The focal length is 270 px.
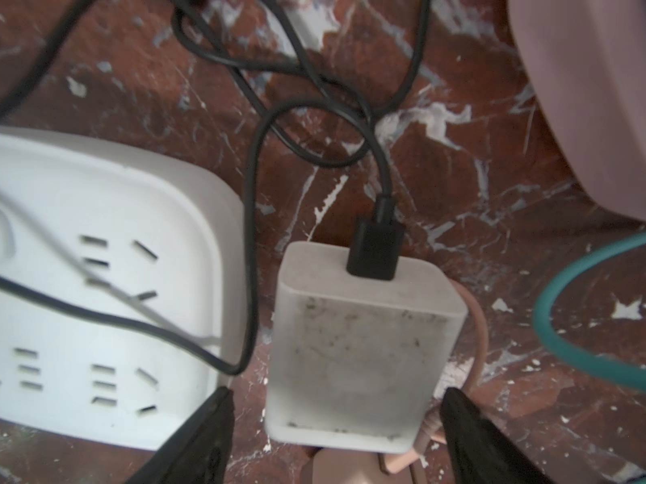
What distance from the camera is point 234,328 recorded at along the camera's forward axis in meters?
0.091

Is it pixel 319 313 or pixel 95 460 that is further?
pixel 95 460

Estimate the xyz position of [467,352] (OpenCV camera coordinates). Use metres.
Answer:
(0.062, 0.045, 0.115)

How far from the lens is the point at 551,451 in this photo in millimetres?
128

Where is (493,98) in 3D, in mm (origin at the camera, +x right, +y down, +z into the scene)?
(55, -44, 87)

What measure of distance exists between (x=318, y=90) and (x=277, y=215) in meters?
0.043

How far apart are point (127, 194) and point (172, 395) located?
0.063m

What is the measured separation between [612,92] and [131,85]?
0.136 m

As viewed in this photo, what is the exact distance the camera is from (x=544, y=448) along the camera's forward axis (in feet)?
0.419

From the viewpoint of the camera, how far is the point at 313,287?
73mm

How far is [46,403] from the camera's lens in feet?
0.325

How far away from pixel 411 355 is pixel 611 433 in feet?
0.429

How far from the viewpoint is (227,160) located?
10.0 cm

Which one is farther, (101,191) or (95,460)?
(95,460)

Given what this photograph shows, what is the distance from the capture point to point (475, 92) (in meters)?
0.087

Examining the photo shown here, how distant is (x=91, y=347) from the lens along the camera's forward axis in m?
0.090

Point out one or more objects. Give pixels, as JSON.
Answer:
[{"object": "pink adapter", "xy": [346, 467]}, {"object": "black cable", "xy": [250, 251]}]
